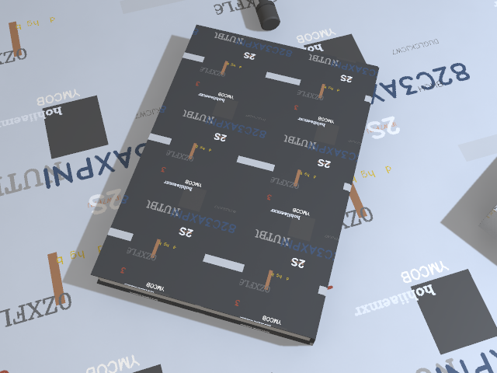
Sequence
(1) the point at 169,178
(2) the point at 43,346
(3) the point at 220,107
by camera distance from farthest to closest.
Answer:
(3) the point at 220,107
(1) the point at 169,178
(2) the point at 43,346

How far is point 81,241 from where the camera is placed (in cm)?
37.2

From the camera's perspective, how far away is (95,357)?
0.340 m

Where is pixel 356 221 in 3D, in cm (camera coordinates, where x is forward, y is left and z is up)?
(37.9, -6.9, -2.2)

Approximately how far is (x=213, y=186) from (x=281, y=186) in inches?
1.65

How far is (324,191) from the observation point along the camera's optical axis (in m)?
0.369

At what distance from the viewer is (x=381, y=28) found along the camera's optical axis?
1.479 ft

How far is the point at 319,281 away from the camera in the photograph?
343 mm

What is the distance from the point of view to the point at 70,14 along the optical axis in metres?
0.454

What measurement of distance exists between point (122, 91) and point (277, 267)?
17.4cm

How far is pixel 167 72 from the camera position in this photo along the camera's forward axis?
1.412ft

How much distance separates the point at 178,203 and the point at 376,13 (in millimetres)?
221

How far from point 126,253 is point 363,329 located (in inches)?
5.72

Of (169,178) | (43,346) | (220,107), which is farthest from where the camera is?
(220,107)

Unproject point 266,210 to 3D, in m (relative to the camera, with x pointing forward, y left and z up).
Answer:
(0.363, -0.011, -0.014)

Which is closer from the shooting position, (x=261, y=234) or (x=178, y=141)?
(x=261, y=234)

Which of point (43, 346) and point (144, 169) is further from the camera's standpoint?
point (144, 169)

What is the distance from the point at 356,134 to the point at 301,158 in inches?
1.60

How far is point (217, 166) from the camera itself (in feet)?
1.235

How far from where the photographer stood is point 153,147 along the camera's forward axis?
15.05 inches

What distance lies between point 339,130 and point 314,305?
11.9 cm

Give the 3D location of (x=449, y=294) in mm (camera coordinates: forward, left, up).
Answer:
(359, -121, -65)
